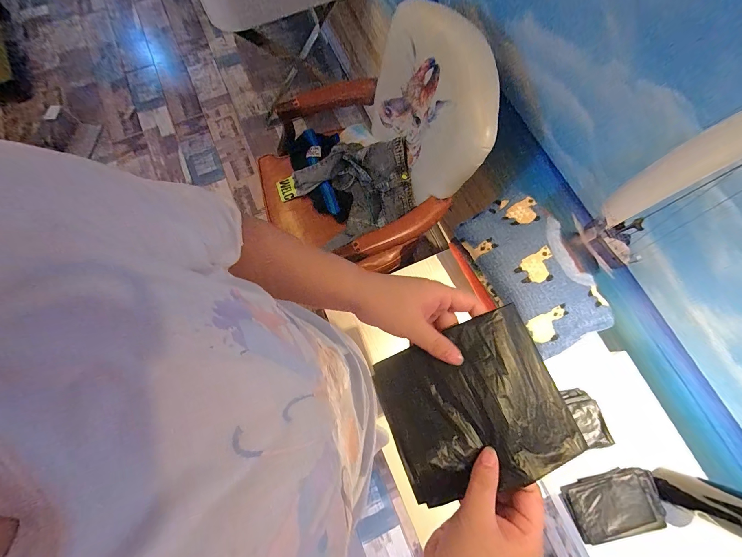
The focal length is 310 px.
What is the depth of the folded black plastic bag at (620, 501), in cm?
62.4
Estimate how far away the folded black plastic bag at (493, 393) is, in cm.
30.3
